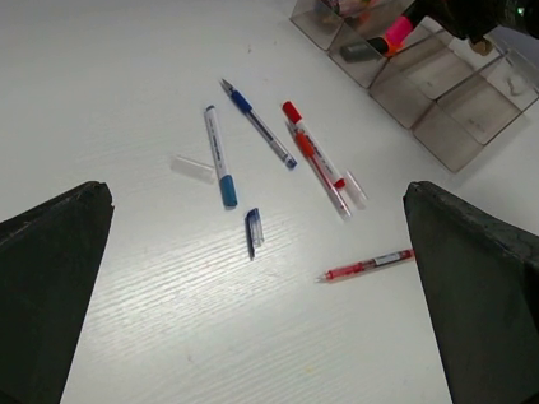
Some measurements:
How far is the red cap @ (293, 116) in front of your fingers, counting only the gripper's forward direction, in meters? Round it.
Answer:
0.30
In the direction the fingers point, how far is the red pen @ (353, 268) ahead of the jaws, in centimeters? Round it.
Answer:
12
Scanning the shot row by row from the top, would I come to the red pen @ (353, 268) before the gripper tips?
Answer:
no
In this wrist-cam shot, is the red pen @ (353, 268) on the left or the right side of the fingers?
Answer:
right
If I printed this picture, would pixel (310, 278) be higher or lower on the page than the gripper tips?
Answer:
lower
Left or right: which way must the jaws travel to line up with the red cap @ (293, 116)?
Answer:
right
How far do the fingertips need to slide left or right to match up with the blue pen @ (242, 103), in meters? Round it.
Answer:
left by 0.03
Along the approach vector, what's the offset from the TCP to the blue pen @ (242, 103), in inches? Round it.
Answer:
12
